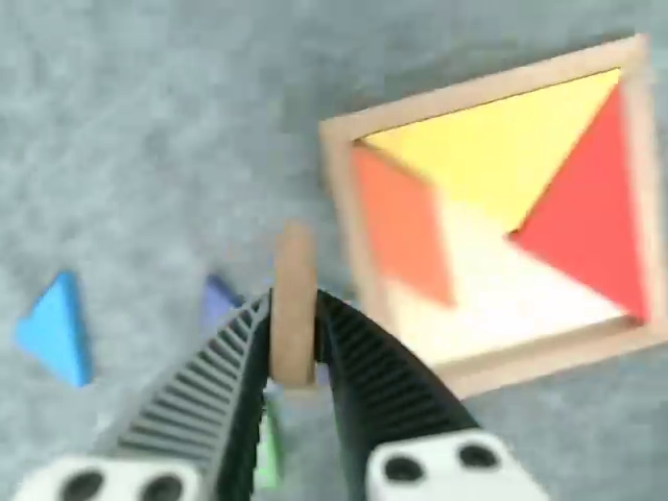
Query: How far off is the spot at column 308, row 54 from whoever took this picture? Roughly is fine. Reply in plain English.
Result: The depth at the spot at column 308, row 54 is 17 cm.
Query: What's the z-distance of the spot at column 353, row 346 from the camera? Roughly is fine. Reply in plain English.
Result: The range from the camera to the spot at column 353, row 346 is 10 cm.
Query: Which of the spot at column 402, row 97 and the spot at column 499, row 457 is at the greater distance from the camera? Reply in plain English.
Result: In terms of distance to the camera, between the spot at column 402, row 97 and the spot at column 499, row 457 the larger belongs to the spot at column 402, row 97.
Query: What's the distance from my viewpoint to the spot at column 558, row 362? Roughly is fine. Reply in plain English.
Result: The camera is separated from the spot at column 558, row 362 by 19 cm.
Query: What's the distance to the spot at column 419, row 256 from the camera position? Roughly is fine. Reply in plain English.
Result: The camera is separated from the spot at column 419, row 256 by 18 cm.
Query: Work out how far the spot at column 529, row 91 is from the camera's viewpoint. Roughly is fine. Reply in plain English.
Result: The image puts the spot at column 529, row 91 at a depth of 16 cm.
